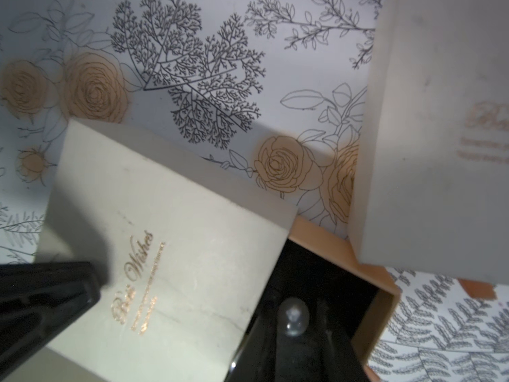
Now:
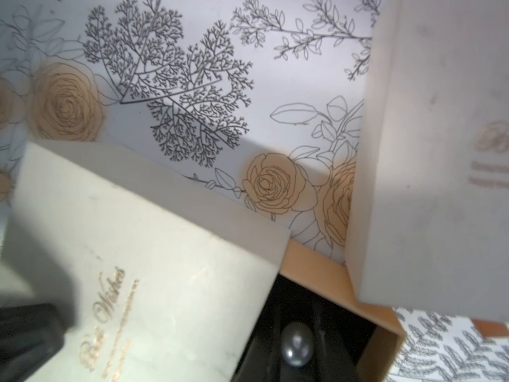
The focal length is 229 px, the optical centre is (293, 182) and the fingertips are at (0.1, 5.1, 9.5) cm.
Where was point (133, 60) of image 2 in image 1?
[155, 50]
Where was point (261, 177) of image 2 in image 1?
[271, 158]
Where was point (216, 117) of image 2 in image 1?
[230, 103]
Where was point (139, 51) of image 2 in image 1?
[161, 42]
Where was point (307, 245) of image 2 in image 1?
[313, 221]
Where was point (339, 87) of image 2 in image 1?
[344, 75]
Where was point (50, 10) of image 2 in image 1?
[81, 4]
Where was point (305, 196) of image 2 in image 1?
[312, 176]
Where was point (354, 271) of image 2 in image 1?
[355, 238]
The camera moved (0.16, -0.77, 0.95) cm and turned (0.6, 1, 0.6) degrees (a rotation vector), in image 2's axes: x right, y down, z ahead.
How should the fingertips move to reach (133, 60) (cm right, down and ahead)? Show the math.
Same point in image 1: (155, 50)
Lens distortion: small
Corrected for the turn = (155, 50) rotated by (-0.6, -1, -0.6) degrees = (149, 53)
Disparity in x = 149 - 133 = 16 px
Pixels from centre = 149 - 293 = -144 px
Depth = (focal length * move right - pixels from centre * move ahead) / disparity = (229 * 0.16 - (-144) * 0.95) / 16 = (36.64 - (-136.8)) / 16 = 173.44 / 16 = 10.8 cm
Right of the camera ~ -7.6 cm
Down from the camera ~ -5.4 cm
Offset = (right, down, depth) - fingertips = (-7.6, -5.4, 10.8) - (0.1, 5.1, 9.5) = (-7.7, -10.5, 1.3) cm
Between the fingers? no
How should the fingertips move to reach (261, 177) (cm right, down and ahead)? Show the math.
Same point in image 1: (271, 158)
Lens distortion: small
Corrected for the turn = (271, 158) rotated by (-0.6, -1, -0.6) degrees = (267, 161)
Disparity in y = 161 - 177 = -16 px
Pixels from centre = 161 - 182 = -21 px
Depth = (focal length * move down - pixels from centre * move ahead) / disparity = (229 * (-0.77) - (-21) * 0.95) / (-16) = (-176.33 - (-19.95)) / (-16) = -156.38 / (-16) = 9.8 cm
Right of the camera = (x - centre x) * depth / focal length = (261 - 293) * 9.8 / 229 = -1.4 cm
Down from the camera = (y - centre y) * depth / focal length = (177 - 182) * 9.8 / 229 = -0.2 cm
Offset = (right, down, depth) - fingertips = (-1.4, -0.2, 9.8) - (0.1, 5.1, 9.5) = (-1.5, -5.3, 0.3) cm
Between the fingers? no
